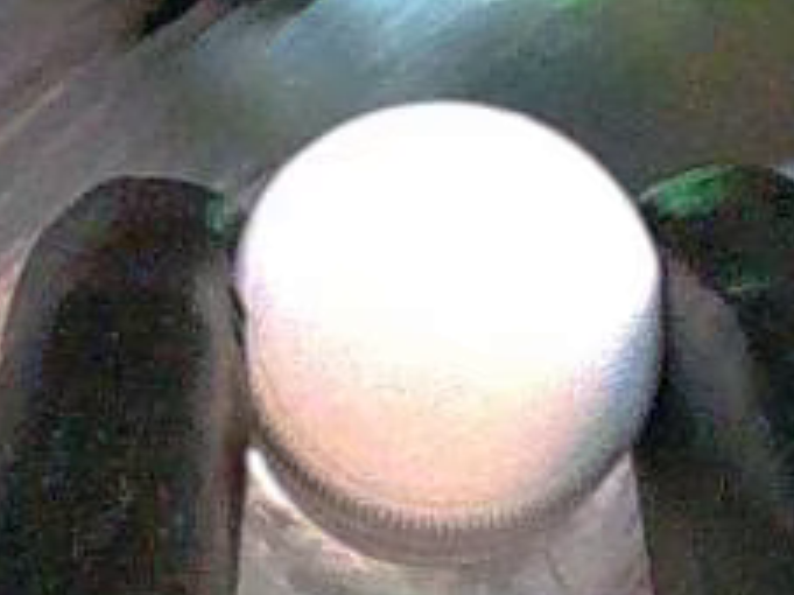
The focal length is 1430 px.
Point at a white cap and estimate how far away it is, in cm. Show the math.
Pixel: (449, 278)
Edges: (449, 106), (449, 558)
Span in pixels = 558 - 106 = 452 px
Actual span ≈ 2.9 cm
Depth = focal length * actual span / span in pixels = 1430 * 2.9 / 452 = 9.2 cm
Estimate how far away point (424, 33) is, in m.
0.521
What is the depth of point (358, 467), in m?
0.088
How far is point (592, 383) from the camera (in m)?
0.089
